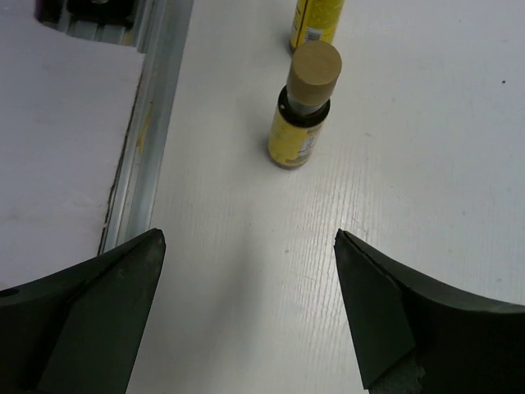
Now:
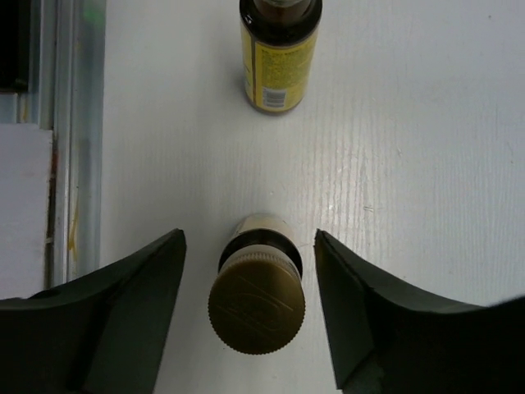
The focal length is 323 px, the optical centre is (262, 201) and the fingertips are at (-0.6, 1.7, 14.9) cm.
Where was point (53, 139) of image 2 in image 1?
[144, 61]
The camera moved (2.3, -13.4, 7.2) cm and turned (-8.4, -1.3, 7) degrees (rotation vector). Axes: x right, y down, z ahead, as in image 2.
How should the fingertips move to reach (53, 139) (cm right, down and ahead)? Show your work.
Match in image 1: (144, 61)
Lens distortion: small
With the camera's turn undone = (144, 61) rotated by (8.4, 1.3, -7) degrees = (123, 19)
Parallax in y = 19 − 139 = -120 px
Pixels from centre = 19 − 201 = -182 px
Depth = (focal length × move down − pixels from centre × move ahead) / parallax = (323 × (-13.4) − (-182) × 7.2) / (-120) = (-4328.2 − (-1310.4)) / (-120) = -3017.8 / (-120) = 25.1 cm
Right of the camera ≈ -16.5 cm
Down from the camera ≈ -4.9 cm
From the fingertips = (right, down, depth) − fingertips = (-16.5, -4.9, 25.1) − (-0.6, 1.7, 14.9) = (-15.9, -6.6, 10.2) cm
Would the fingertips close on that exact spot? no
